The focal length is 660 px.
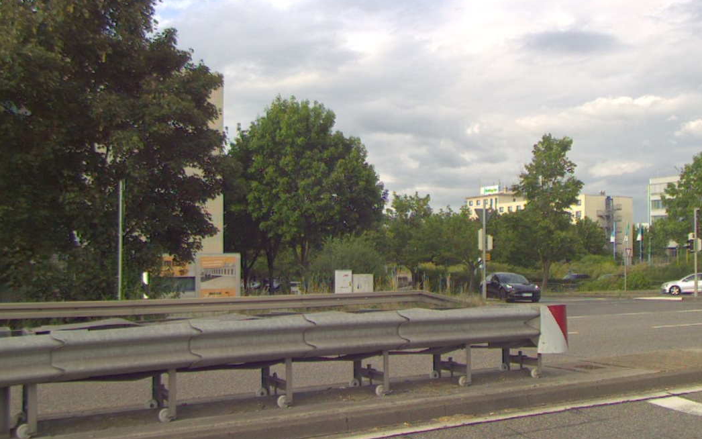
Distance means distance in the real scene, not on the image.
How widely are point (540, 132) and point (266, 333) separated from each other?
55.5m

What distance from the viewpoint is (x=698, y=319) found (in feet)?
51.6

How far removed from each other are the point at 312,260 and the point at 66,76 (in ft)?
68.6

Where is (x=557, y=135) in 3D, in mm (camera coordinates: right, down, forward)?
(17576, -6794, 56343)

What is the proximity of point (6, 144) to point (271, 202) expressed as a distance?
25.2m

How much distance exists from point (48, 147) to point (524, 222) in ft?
153

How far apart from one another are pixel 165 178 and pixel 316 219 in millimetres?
26976

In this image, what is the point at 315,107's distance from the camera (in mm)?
42661

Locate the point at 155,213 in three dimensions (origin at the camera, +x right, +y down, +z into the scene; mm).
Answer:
(-5127, -147, 17399)

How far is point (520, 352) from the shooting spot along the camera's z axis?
23.5 feet

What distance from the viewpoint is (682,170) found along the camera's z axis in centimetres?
5186

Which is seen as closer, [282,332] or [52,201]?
[282,332]

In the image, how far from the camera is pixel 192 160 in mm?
16932

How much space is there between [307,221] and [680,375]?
124ft

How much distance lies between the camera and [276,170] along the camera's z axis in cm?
4203

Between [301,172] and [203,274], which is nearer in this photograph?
[203,274]

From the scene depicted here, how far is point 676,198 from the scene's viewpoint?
168 feet

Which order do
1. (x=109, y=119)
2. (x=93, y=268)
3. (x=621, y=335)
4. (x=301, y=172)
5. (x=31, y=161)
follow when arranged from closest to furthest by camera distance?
(x=621, y=335) < (x=109, y=119) < (x=93, y=268) < (x=31, y=161) < (x=301, y=172)

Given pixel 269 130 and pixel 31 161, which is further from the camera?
pixel 269 130

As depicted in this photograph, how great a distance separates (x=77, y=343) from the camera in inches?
188

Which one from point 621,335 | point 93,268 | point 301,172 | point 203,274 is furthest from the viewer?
point 301,172

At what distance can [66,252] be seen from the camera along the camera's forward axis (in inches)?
632

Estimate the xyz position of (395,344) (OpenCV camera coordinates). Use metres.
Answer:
(0.42, 1.13, 6.22)
